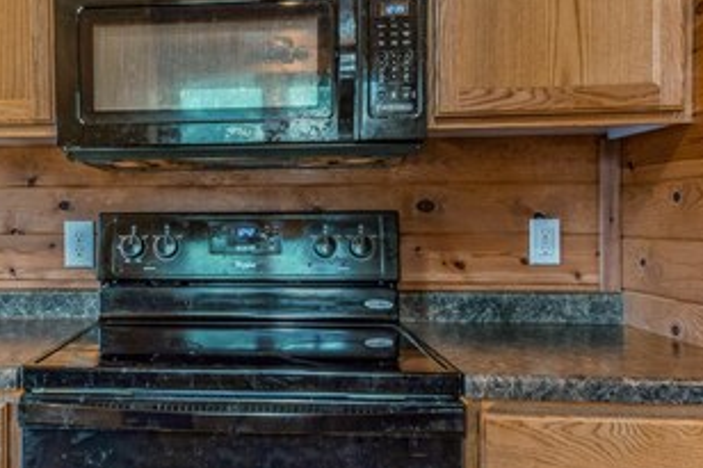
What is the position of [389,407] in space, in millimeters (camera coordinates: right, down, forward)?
(56, 287, 1266)

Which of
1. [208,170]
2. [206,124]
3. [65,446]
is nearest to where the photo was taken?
[65,446]

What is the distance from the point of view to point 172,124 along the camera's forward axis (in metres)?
1.45

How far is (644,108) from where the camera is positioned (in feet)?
5.23

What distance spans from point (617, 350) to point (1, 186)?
1.48 m

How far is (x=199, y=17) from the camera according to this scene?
1449 millimetres

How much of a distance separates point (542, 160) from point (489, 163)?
0.12 metres

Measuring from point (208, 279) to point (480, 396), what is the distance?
0.67 meters

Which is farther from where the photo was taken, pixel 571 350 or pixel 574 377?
pixel 571 350

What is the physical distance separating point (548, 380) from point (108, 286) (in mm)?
948

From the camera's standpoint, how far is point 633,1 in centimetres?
159

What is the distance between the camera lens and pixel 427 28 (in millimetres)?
1527

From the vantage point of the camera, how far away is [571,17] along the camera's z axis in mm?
1578

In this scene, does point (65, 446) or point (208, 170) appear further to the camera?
point (208, 170)

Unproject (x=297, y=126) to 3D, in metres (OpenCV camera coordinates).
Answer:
(-0.11, -0.21, 1.47)

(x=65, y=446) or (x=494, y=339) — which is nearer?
(x=65, y=446)

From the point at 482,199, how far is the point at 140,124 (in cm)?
90

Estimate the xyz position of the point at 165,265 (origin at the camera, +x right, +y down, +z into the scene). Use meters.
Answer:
(-0.43, 0.07, 1.66)

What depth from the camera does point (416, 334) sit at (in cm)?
170

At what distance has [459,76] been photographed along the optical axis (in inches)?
61.7

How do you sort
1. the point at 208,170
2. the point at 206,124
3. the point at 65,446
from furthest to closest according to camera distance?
1. the point at 208,170
2. the point at 206,124
3. the point at 65,446

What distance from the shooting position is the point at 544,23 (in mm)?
1577

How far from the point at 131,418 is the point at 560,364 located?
0.77 m
